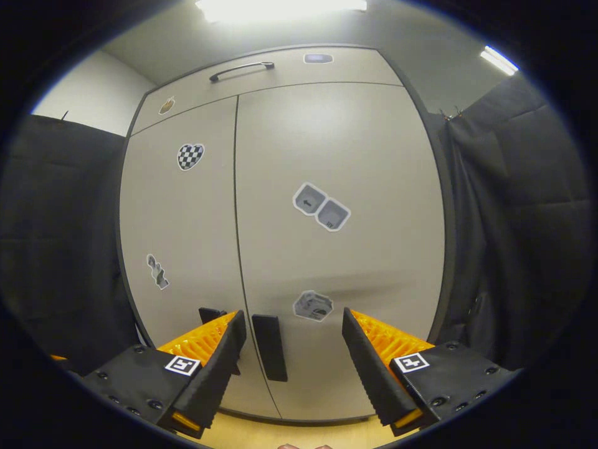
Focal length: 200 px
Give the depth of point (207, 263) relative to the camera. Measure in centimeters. 24.2 centimeters.
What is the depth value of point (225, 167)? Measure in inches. 9.4 inches.
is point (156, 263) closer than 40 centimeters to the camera Yes.
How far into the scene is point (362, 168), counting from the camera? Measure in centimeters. 21.4 centimeters.
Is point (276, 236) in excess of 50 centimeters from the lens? No.
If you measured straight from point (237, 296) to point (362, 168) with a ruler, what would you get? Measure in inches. 9.3 inches.
